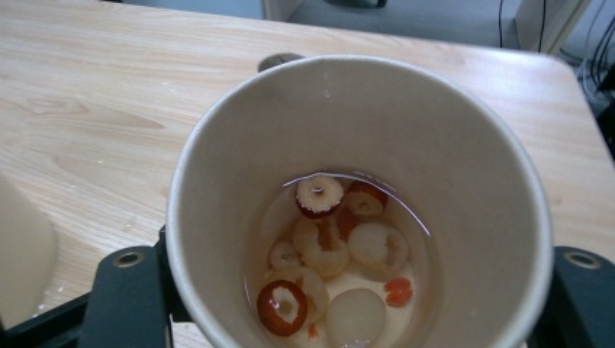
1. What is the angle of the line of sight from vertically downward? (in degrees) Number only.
40
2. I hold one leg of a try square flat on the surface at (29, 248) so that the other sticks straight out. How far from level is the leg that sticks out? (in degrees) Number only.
3
